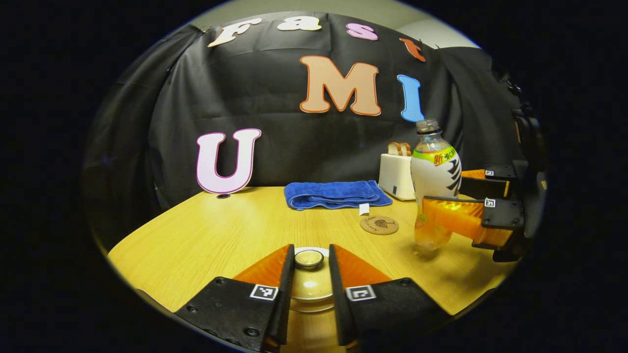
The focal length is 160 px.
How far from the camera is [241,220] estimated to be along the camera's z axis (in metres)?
0.331

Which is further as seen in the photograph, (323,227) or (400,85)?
(400,85)

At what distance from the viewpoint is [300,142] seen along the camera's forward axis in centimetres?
61.0

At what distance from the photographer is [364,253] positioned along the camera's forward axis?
0.211 meters

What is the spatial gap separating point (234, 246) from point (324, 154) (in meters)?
0.508

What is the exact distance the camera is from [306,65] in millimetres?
495

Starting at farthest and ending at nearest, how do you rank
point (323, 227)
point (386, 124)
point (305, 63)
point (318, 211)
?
point (386, 124) → point (305, 63) → point (318, 211) → point (323, 227)

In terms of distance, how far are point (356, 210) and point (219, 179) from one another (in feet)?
1.716

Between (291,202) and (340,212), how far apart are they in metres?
0.134

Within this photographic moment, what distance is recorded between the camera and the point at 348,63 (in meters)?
0.512

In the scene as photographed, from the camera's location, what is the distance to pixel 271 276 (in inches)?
3.26

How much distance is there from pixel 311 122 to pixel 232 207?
1.477 ft

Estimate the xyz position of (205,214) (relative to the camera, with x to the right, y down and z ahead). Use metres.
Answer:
(-0.290, 0.108, 0.341)

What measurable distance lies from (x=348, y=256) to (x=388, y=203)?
14.29 inches

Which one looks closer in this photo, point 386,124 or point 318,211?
point 318,211

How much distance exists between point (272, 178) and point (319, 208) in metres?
0.310

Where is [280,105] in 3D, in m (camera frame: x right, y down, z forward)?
(-0.132, -0.337, 0.558)

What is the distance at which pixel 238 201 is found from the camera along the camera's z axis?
0.469 meters

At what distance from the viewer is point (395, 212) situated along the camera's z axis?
366 mm

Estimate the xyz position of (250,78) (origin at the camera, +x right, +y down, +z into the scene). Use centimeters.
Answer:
(-27.2, -50.3, 51.1)

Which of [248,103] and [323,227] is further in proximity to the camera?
[248,103]

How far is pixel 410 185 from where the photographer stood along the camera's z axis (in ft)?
1.414

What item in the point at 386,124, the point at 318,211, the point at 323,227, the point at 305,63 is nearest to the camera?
the point at 323,227
